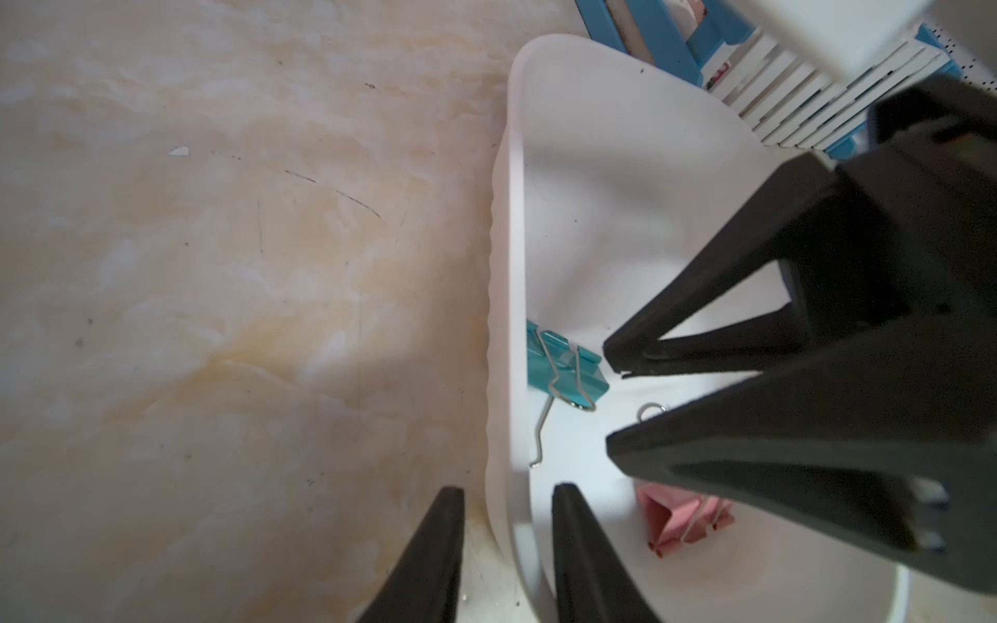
[request] What is the remaining forward travel for the fingers to reach the teal clip?
A. 4 centimetres
B. 8 centimetres
[reply] B. 8 centimetres
[request] Side of the teal clip with respect to the end effector: left or right?
A. left
B. right
[reply] B. right
